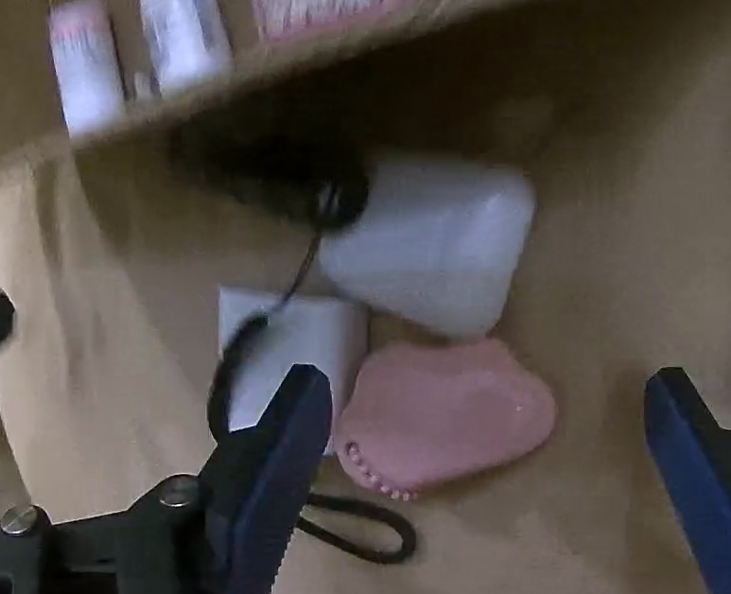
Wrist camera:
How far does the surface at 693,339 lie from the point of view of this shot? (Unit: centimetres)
11.5 cm
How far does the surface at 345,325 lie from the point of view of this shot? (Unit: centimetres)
15.4 cm
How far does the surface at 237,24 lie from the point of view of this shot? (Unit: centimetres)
16.8 cm
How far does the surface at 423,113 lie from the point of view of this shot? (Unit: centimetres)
14.4 cm
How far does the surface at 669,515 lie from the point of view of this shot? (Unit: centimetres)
12.1 cm
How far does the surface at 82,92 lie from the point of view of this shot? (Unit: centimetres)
19.2 cm
